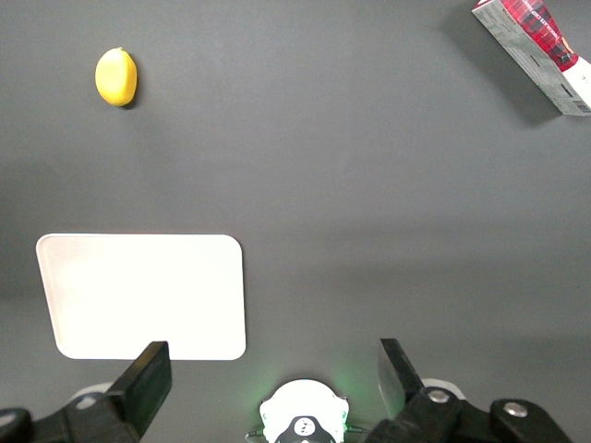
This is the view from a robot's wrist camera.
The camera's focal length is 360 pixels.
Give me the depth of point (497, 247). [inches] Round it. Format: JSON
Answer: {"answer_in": 26}
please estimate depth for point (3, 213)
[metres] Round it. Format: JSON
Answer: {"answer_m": 0.64}
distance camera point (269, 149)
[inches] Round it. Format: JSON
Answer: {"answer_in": 24}
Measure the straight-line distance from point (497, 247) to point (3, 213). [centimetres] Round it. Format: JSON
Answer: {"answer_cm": 90}
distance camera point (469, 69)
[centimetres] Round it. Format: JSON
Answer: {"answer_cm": 57}
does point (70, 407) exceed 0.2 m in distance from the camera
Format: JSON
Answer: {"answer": false}
